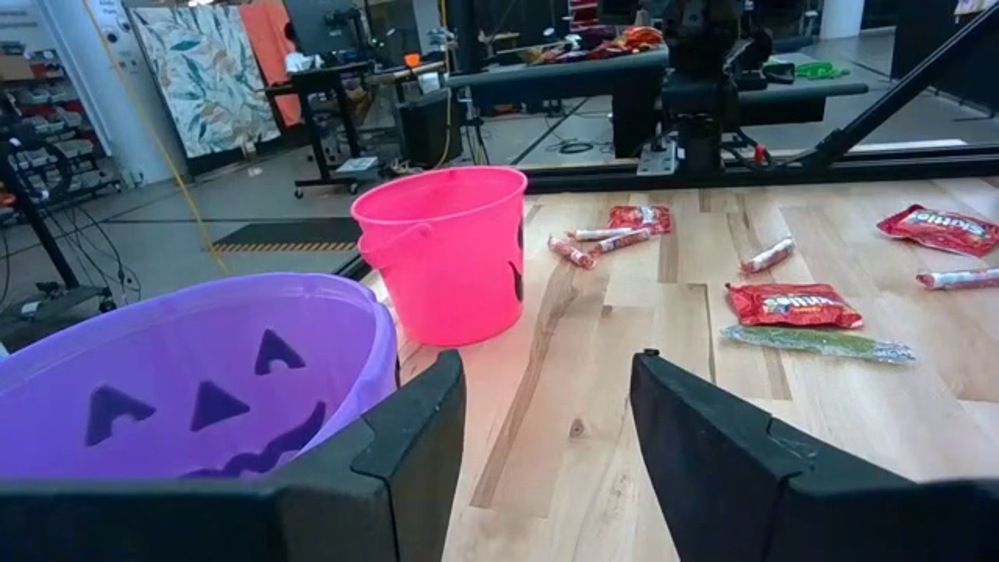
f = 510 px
Q: Turn this photo upside down. Is the gripper then to the right or left of the red candy packet at <803, 305>?
A: Right.
Q: To push the pale stick candy at <823, 342> toward the gripper, which side of it should your hand go on, left or right, as seen from the camera?
A: Right.
